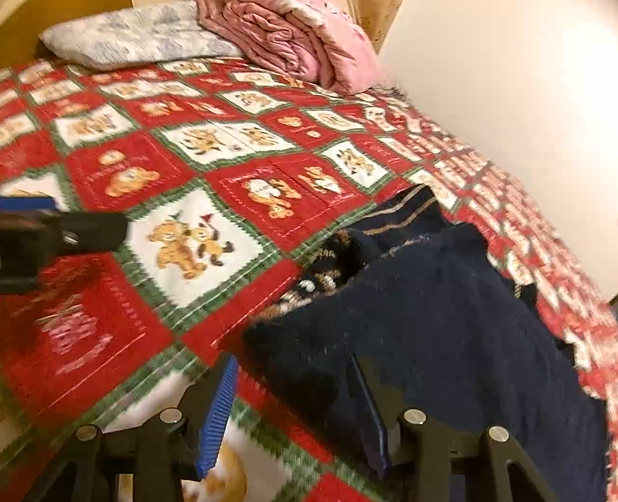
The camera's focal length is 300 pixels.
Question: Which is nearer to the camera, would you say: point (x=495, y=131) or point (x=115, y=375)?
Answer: Point (x=115, y=375).

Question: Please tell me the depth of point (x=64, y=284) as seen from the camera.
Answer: ~11.8cm.

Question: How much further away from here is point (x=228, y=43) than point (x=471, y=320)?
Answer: ~37.7cm.

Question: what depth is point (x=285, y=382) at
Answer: ~12.6cm.

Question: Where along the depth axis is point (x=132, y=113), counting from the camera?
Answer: ~26.1cm.

